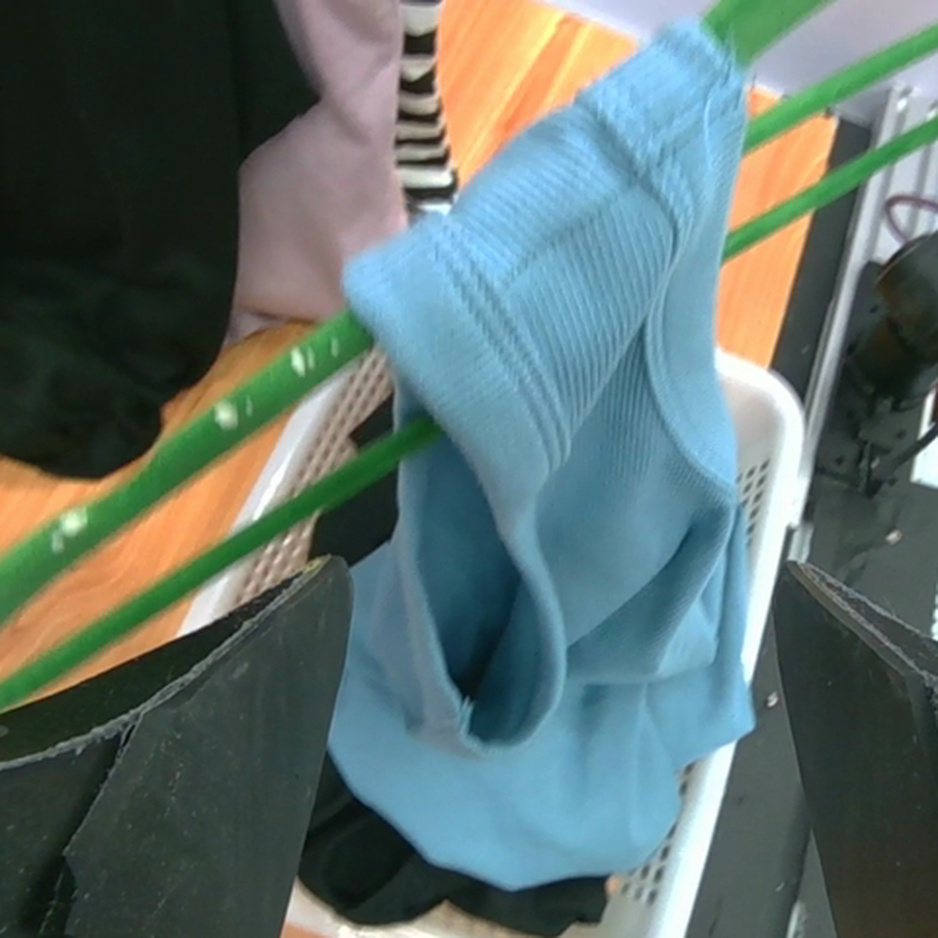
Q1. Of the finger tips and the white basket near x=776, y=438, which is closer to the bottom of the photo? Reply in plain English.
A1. The finger tips are closer to the bottom edge than the white basket near x=776, y=438.

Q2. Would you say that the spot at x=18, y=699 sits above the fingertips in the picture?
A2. No.

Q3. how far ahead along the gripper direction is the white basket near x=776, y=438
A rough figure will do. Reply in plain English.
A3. 10 in in the pointing direction.

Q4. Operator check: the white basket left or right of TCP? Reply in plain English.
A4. Looks like right.

